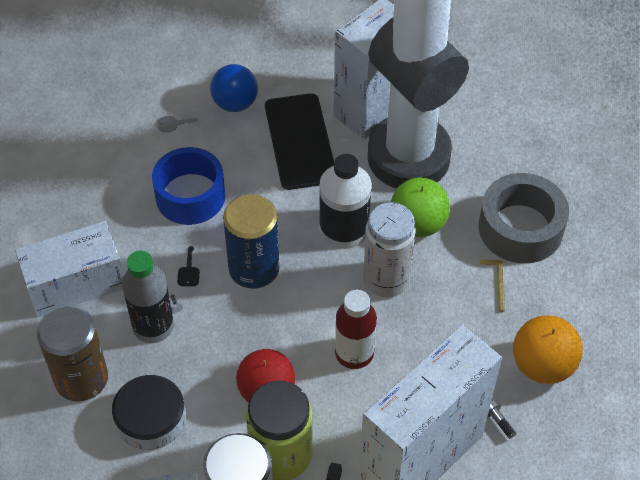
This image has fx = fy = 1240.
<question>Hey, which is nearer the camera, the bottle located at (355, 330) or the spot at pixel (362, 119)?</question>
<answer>The bottle located at (355, 330).</answer>
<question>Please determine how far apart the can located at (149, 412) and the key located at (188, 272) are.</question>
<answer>Around 0.22m.</answer>
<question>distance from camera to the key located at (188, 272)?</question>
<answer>Around 1.60m.</answer>
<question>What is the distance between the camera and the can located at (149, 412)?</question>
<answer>Around 1.45m.</answer>
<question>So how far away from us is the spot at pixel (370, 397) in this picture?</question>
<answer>Around 1.50m.</answer>
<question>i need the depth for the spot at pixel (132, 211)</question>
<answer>Around 1.66m.</answer>
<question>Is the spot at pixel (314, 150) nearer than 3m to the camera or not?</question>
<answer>Yes.</answer>
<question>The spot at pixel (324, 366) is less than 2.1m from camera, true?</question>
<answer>Yes.</answer>
